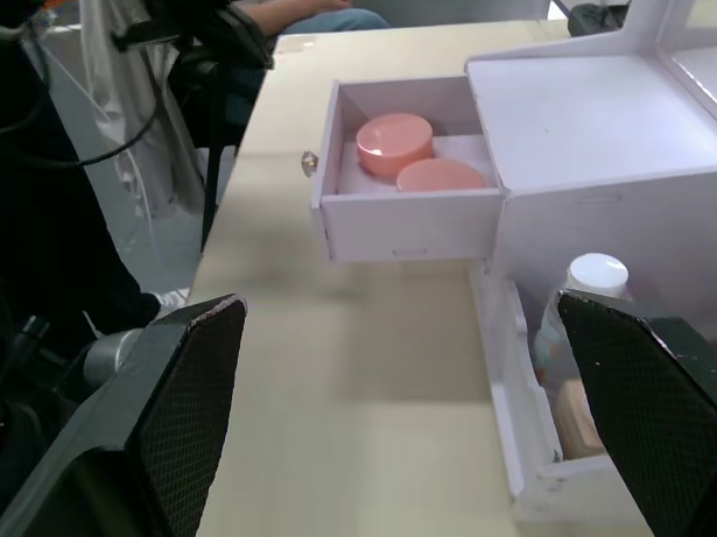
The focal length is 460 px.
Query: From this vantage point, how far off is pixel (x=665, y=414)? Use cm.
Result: 7
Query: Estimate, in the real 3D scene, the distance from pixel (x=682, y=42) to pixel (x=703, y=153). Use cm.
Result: 13
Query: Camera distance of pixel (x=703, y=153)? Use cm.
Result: 22
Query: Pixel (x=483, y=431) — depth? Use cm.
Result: 27
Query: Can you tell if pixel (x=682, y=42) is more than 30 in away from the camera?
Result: No.
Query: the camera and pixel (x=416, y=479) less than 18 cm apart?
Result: No.
